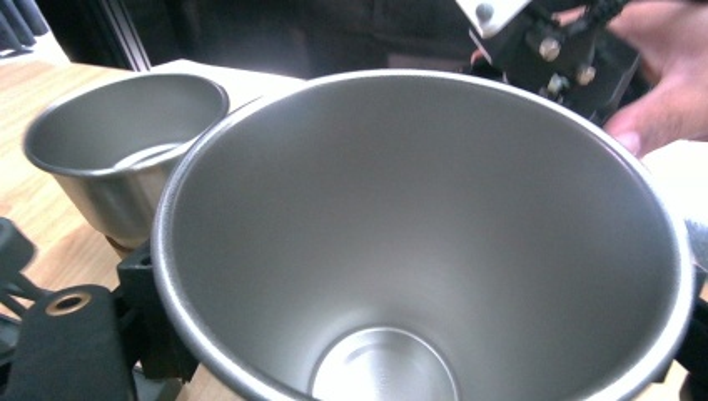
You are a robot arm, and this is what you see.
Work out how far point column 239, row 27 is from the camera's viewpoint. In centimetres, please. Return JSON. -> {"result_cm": 119.7}
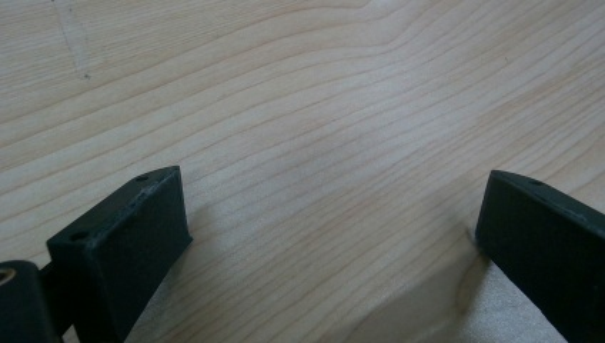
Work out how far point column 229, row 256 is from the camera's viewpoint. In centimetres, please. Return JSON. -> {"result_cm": 9.8}
